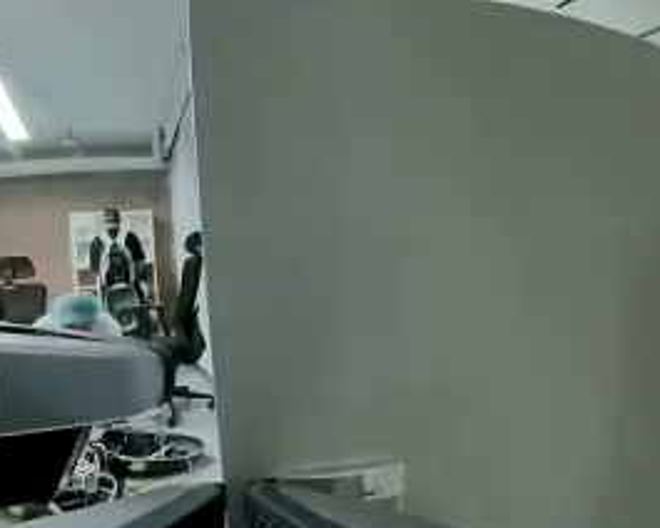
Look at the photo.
Of the spot at x=88, y=479 and the spot at x=188, y=432, the one farther from the camera is the spot at x=188, y=432.
Relative to the camera, the spot at x=307, y=434 sits at a depth of 10.9 cm.
Of the spot at x=68, y=113 and the spot at x=148, y=372, the lower depth value goes to the spot at x=148, y=372.
The spot at x=302, y=75 appears at a camera distance of 11.7 cm.
The spot at x=100, y=347 has a depth from the camera of 11.2 cm.
